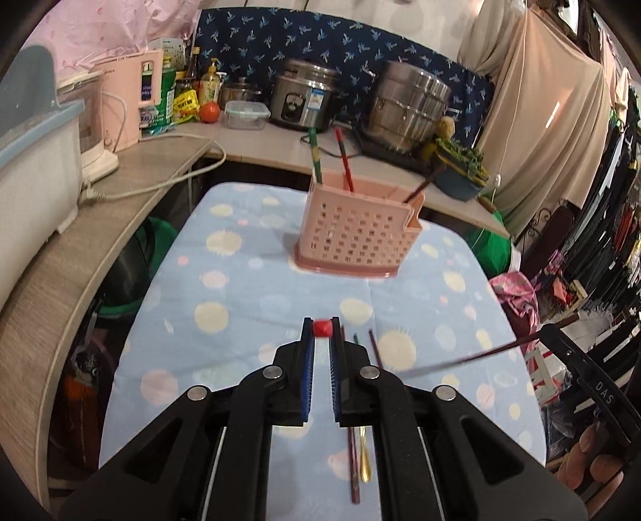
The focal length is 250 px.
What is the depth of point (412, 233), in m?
0.363
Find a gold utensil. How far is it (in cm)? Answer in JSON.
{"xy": [363, 461], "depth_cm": 20.3}
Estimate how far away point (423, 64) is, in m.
0.786
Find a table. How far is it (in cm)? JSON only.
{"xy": [248, 281], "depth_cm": 34.6}
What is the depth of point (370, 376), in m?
0.072
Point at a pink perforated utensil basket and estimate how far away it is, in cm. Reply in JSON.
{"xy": [357, 235], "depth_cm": 34.8}
